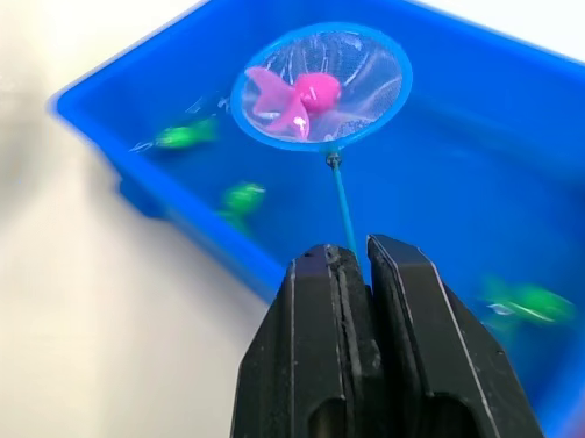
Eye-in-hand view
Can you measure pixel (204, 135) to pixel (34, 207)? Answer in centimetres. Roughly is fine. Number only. 13
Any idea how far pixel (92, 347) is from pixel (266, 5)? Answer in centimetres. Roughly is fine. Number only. 24
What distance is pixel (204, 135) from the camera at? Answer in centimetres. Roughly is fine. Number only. 31
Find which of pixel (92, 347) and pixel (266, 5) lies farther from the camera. pixel (266, 5)
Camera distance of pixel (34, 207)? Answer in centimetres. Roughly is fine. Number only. 32
